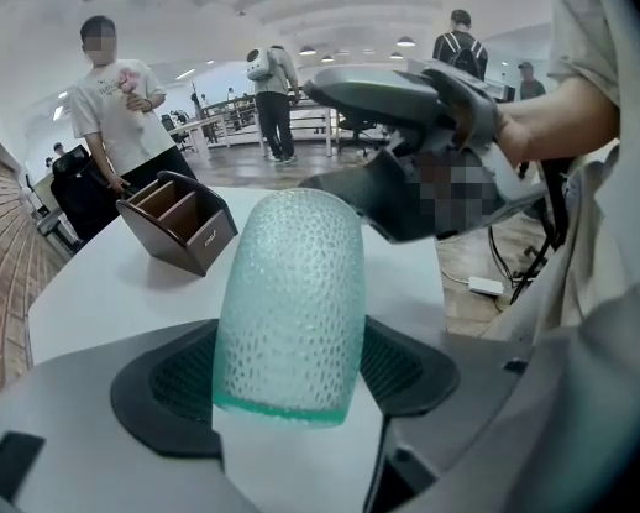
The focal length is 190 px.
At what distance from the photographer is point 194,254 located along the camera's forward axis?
0.694 ft

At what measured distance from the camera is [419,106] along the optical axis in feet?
0.28

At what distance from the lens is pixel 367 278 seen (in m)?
0.24

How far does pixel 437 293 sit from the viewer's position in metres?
0.22

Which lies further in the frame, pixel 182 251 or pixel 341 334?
pixel 182 251

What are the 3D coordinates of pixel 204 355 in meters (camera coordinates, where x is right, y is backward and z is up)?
(-0.046, -0.065, -0.043)

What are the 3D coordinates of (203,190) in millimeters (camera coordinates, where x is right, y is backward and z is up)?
(-176, -235, 97)

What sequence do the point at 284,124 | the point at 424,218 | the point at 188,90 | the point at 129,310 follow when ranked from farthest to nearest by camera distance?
the point at 188,90, the point at 284,124, the point at 129,310, the point at 424,218

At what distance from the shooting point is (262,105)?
1768 millimetres

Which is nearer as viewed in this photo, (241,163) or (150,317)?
(150,317)

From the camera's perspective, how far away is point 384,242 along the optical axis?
275mm

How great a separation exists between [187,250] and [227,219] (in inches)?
3.49

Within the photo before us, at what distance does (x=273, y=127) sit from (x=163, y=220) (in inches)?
97.04

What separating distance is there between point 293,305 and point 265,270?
0.02 m

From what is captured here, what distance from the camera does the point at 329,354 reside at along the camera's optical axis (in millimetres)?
68

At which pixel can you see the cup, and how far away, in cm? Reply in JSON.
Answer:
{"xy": [292, 298], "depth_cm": 7.1}

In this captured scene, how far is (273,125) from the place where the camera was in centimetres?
198.5

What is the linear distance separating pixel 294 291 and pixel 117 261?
1.386ft
